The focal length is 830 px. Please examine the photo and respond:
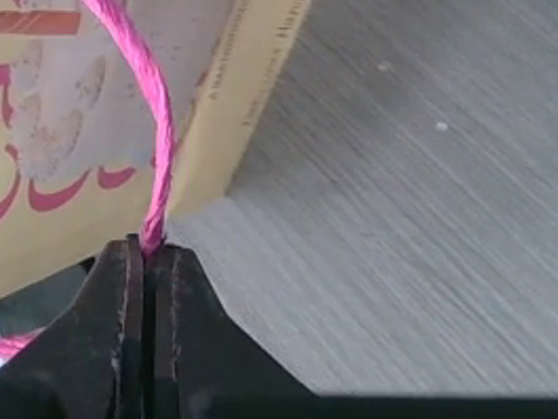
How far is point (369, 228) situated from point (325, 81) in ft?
0.217

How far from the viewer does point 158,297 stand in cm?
11.2

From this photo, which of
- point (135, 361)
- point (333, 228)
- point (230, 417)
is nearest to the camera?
point (230, 417)

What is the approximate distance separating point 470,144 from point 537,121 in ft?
0.088

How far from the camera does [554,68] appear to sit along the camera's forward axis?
30.2cm

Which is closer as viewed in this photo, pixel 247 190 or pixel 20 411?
pixel 20 411

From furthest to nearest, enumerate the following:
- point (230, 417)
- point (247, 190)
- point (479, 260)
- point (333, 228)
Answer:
point (247, 190) → point (333, 228) → point (479, 260) → point (230, 417)

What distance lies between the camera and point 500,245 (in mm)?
324

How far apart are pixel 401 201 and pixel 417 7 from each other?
0.256ft

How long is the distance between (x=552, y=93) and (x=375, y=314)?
11.7 cm

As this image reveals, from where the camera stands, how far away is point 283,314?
15.46 inches

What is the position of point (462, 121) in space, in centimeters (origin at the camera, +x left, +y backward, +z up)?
(-6.9, -32.5, 3.4)

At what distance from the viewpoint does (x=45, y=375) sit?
0.082 metres

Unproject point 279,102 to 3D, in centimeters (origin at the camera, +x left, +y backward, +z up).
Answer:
(0.1, -37.8, 4.9)

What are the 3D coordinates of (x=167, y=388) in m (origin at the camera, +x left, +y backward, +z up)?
(0.011, -0.081, -0.018)

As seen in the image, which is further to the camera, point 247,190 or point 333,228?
point 247,190

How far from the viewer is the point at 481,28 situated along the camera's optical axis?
315mm

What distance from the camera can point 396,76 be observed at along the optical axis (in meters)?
0.339

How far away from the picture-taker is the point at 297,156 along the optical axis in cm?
37.5

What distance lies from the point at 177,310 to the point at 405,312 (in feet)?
0.841

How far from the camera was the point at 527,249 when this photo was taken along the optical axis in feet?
1.040

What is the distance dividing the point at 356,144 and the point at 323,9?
0.060m

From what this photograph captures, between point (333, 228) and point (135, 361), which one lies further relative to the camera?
point (333, 228)
